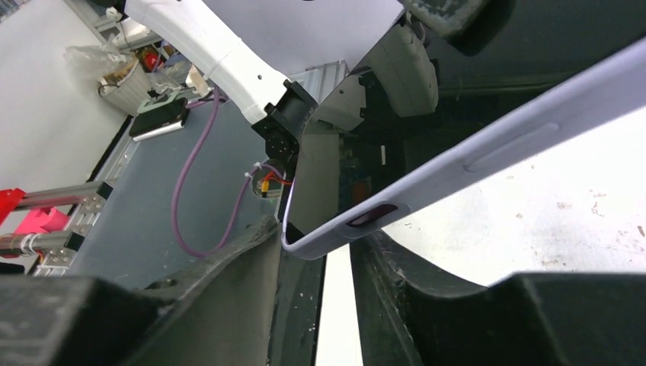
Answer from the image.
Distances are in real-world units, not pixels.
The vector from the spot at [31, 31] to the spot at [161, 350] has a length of 120 inches.
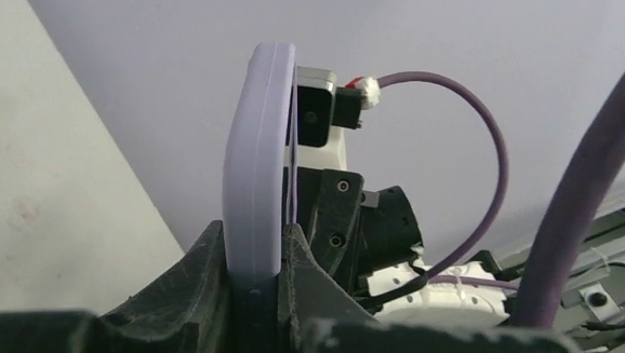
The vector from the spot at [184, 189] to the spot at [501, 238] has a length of 22 inches.
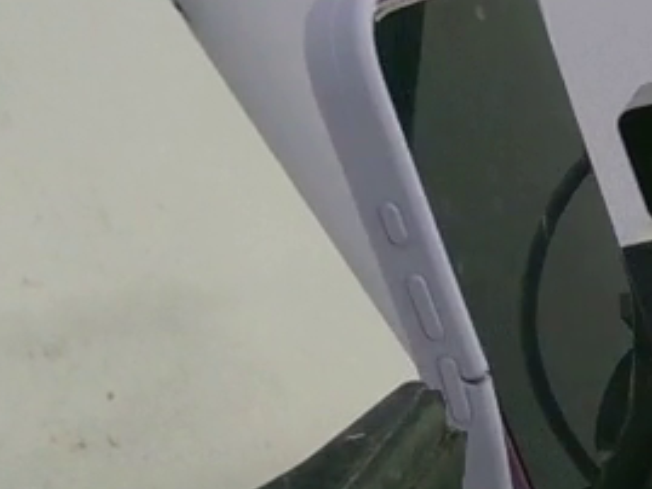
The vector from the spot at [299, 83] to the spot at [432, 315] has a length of 32 inches.
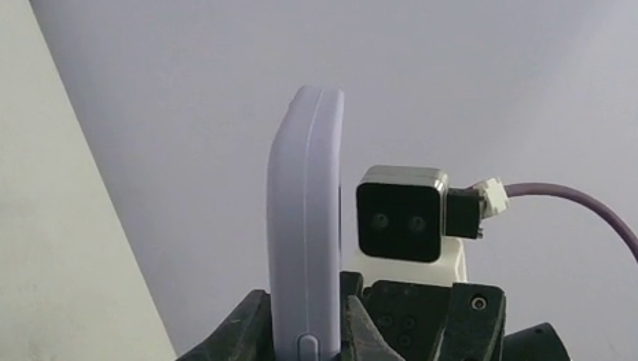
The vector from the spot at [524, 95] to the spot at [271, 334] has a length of 30 inches.
